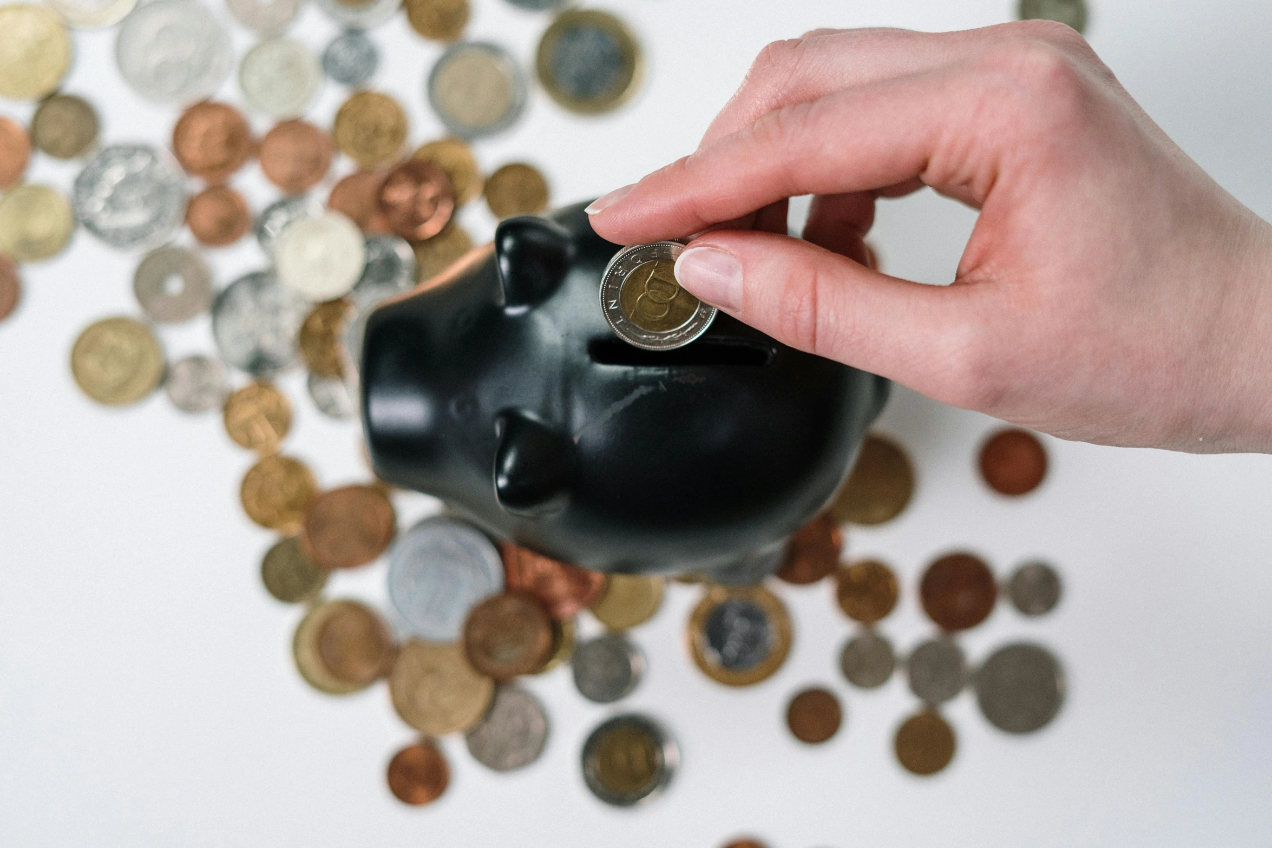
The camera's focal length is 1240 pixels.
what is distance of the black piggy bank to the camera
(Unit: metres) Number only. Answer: 0.24
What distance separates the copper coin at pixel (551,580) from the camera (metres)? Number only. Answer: 0.32
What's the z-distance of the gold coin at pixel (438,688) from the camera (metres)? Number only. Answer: 0.32
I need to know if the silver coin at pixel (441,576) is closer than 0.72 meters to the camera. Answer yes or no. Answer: Yes.
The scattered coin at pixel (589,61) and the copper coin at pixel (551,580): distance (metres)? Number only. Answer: 0.13
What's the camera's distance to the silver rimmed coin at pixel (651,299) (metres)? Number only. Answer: 0.24
